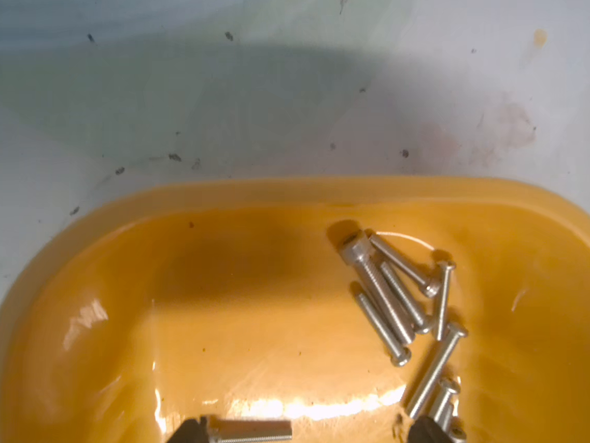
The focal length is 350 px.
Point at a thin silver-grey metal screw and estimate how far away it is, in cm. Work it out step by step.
Pixel: (454, 331)
Edges: (407, 413), (460, 325)
Apparent size = √((460 − 407)² + (413 − 325)²) = 103 px
Physical size ≈ 4.2 cm
Depth = focal length × physical size / apparent size = 350 × 4.2 / 103 = 14.3 cm
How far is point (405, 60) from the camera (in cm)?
14.0
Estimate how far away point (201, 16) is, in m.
0.13
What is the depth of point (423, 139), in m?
0.14
